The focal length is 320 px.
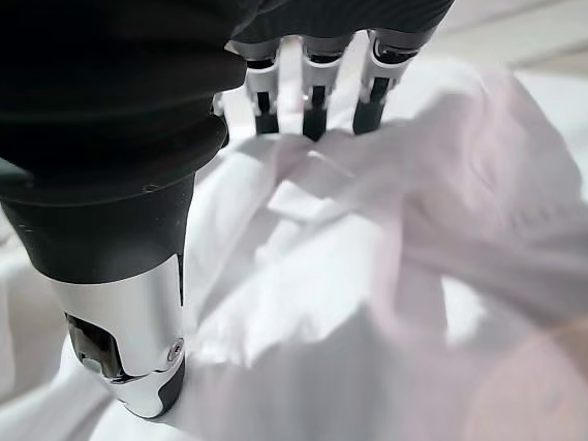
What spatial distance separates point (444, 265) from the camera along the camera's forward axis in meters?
0.14

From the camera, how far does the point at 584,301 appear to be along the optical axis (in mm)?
123

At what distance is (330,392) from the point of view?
0.11m

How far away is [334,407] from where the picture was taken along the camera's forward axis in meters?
0.10

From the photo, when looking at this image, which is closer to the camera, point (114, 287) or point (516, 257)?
point (114, 287)

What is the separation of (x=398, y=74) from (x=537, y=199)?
8.2 centimetres

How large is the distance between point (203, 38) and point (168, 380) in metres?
0.09

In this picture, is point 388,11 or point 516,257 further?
point 516,257

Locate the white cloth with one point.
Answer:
(385,271)

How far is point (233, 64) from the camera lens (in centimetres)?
6.0

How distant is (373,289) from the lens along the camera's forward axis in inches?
4.93

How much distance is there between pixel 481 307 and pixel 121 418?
0.13m

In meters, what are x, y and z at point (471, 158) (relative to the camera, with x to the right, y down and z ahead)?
(0.082, -0.029, 0.159)

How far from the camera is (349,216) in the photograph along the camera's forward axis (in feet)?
0.47

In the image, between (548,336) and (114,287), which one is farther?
(548,336)

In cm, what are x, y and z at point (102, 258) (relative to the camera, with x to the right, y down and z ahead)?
(-3.6, 0.7, 5.8)

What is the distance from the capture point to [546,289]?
12.9 centimetres

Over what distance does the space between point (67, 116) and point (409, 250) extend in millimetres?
125
